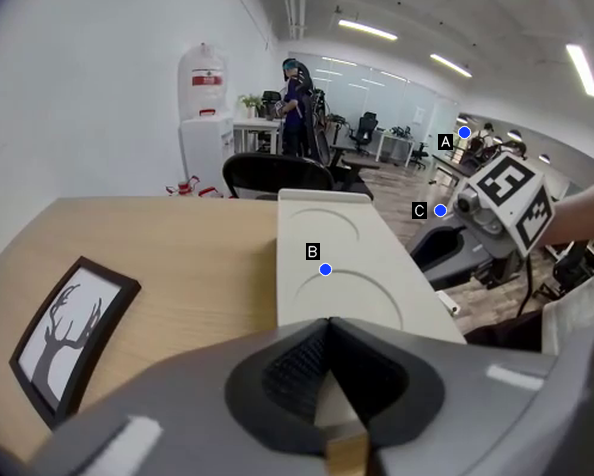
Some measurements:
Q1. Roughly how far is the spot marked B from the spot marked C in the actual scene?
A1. 2.94 metres

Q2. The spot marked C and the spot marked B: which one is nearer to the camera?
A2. the spot marked B

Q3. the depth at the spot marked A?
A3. 3.34 metres

